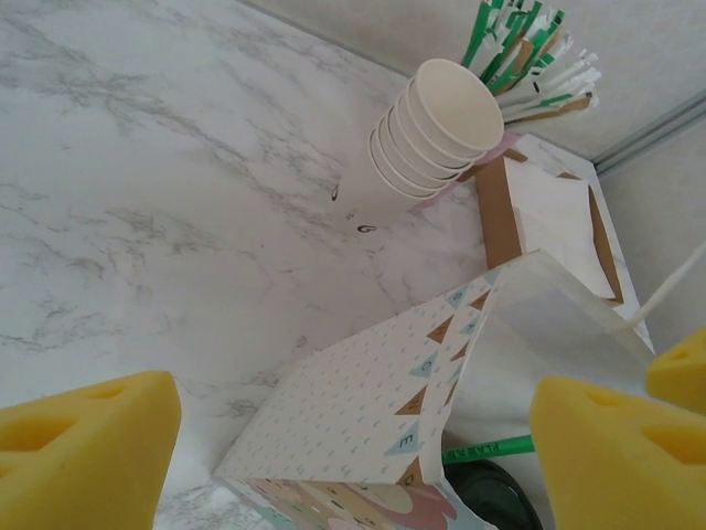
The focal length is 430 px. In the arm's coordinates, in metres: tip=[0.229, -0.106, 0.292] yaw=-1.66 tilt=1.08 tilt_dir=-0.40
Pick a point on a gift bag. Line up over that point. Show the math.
Gift bag: pixel (339, 452)
Spot straight below the gripper: (160, 457)
Offset right in the picture ≈ 0.046 m
Offset up in the picture ≈ -0.004 m
Picture right, in the arm's axes = (cos(yaw), sin(yaw)) = (cos(-1.66), sin(-1.66)) = (-0.089, -0.996)
Picture up, in the arm's axes = (-sin(yaw), cos(yaw)) = (0.996, -0.089)
Move = offset right * picture right + offset up * picture up = 0.046 * (-0.089, -0.996) + (-0.004) * (0.996, -0.089) = (-0.008, -0.045) m
Goal = tip + move = (0.229, -0.106) + (-0.008, -0.045) = (0.221, -0.151) m
Length of the move = sqrt((-0.008)^2 + (-0.045)^2) = 0.046 m
Lined up to begin with (within 0.02 m)? 0.046 >= 0.02, so no
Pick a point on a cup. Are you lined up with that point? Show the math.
Cup: pixel (461, 116)
Spot straight below the gripper: (160, 457)
Offset right in the picture ≈ 0.156 m
Offset up in the picture ≈ 0.261 m
Picture right, in the arm's axes = (cos(yaw), sin(yaw)) = (cos(-1.66), sin(-1.66)) = (-0.089, -0.996)
Picture up, in the arm's axes = (-sin(yaw), cos(yaw)) = (0.996, -0.089)
Move = offset right * picture right + offset up * picture up = 0.156 * (-0.089, -0.996) + 0.261 * (0.996, -0.089) = (0.246, -0.179) m
Goal = tip + move = (0.229, -0.106) + (0.246, -0.179) = (0.475, -0.285) m
Length of the move = sqrt(0.246^2 + (-0.179)^2) = 0.304 m
Lined up (within 0.02 m)? 0.304 >= 0.02, so no
